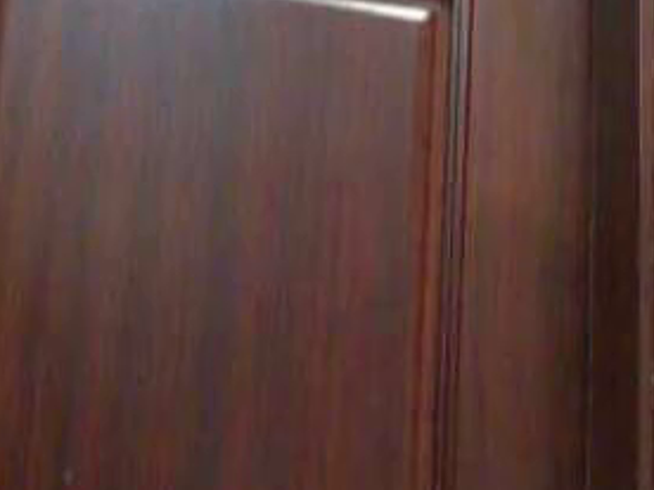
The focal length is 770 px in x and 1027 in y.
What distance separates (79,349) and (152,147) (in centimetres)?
13.9

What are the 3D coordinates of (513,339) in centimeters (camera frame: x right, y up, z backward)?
(16.2, -6.1, -65.4)

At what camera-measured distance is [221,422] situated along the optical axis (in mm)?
629

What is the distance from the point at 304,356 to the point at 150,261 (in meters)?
0.140

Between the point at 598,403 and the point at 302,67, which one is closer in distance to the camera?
the point at 598,403

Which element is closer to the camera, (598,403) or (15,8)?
(598,403)

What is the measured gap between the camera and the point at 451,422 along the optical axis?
25.15 inches

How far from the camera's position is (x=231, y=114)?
2.213ft

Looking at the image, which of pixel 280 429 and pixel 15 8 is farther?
pixel 15 8

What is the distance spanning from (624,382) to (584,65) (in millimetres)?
235

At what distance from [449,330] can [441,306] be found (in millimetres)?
17

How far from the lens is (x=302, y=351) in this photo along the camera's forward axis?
643 mm

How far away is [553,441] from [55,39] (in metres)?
0.495

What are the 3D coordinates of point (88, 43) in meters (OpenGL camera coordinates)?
(-0.200, 0.128, -0.676)

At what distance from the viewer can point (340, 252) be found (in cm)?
65.9

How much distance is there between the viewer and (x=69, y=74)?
2.199 feet

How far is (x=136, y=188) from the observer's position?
657mm

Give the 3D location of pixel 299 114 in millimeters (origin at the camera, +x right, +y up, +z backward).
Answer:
(-22, 85, -679)

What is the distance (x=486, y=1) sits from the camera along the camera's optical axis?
70.8 cm

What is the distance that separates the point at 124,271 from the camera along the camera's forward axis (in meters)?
0.645

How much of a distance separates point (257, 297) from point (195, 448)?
0.106 metres
